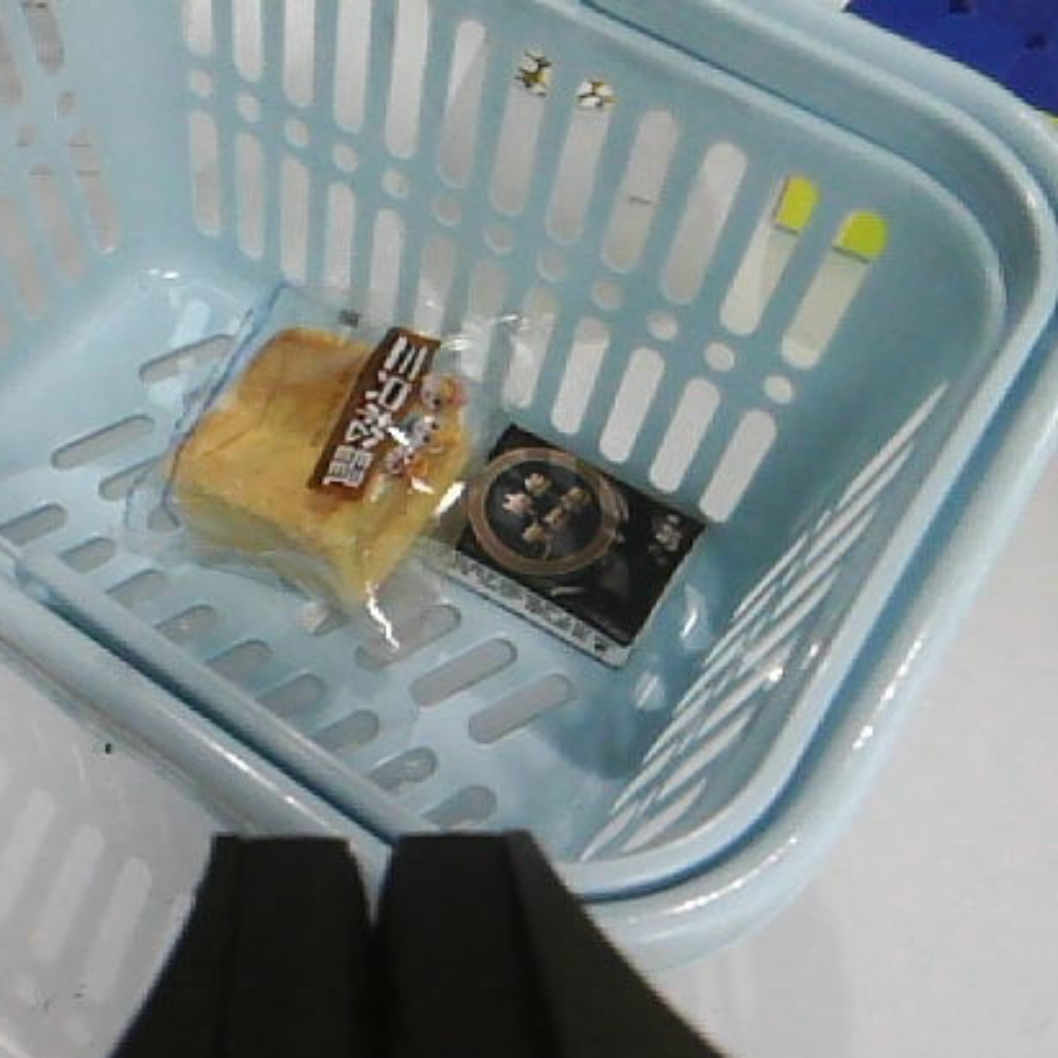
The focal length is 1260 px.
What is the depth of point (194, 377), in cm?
46.4
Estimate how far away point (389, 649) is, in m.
0.413
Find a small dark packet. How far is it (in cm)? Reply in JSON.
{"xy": [567, 547], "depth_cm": 40.6}
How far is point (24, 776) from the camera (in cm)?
40.2
